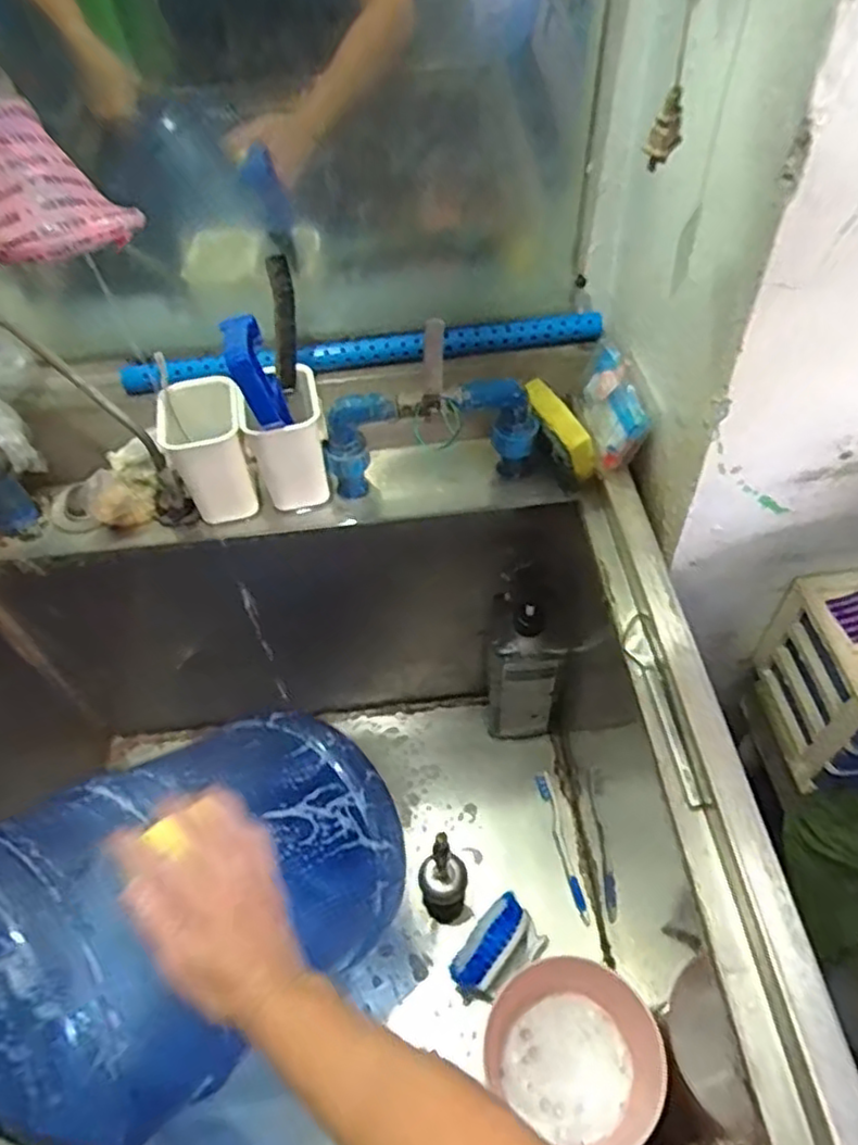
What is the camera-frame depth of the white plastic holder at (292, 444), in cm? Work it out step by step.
Opposite edges: (297, 364), (325, 504)
True size across the line of sight ≈ 13.5 cm
Size in pixels = sqrt((325 - 297)^2 + (504 - 364)^2) = 143 px
Focal length ≈ 740 px
Distance from the camera = focal length * true size / size in pixels = 740 * 13.5 / 143 = 69.9 cm
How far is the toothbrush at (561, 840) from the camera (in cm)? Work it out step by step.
Opposite edges: (542, 773), (590, 924)
True size across the line of sight ≈ 19.1 cm
Size in pixels = sqrt((590 - 542)^2 + (924 - 773)^2) = 158 px
Distance from the camera = focal length * true size / size in pixels = 740 * 19.1 / 158 = 89.5 cm
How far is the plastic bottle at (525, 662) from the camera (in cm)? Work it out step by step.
Opposite edges: (525, 600), (525, 739)
True size across the line of sight ≈ 16.9 cm
Size in pixels = 739 - 600 = 139 px
Distance from the camera = focal length * true size / size in pixels = 740 * 16.9 / 139 = 90.0 cm
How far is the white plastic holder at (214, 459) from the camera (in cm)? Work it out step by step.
Opposite edges: (193, 380), (216, 525)
True size across the line of sight ≈ 14.0 cm
Size in pixels = sqrt((216 - 193)^2 + (525 - 380)^2) = 147 px
Distance from the camera = focal length * true size / size in pixels = 740 * 14.0 / 147 = 70.5 cm
